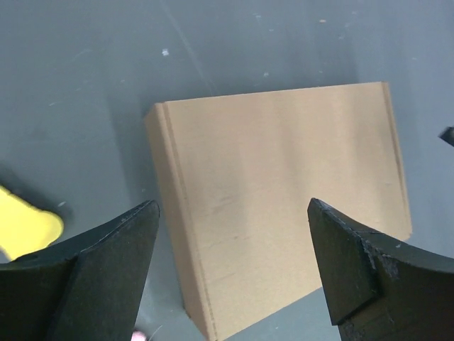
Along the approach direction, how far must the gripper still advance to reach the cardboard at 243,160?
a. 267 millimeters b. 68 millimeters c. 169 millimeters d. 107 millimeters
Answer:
b
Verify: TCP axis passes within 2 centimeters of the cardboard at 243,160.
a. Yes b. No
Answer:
b
